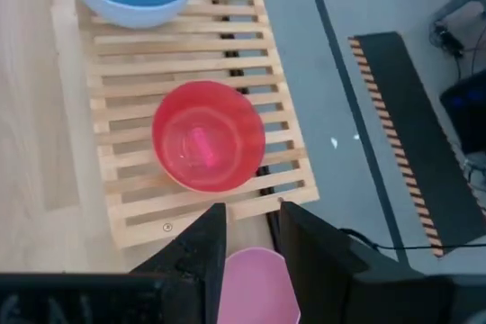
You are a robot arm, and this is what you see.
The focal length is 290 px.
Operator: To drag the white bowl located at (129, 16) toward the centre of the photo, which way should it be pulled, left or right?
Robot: right
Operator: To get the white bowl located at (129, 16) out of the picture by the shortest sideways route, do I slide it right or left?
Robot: left
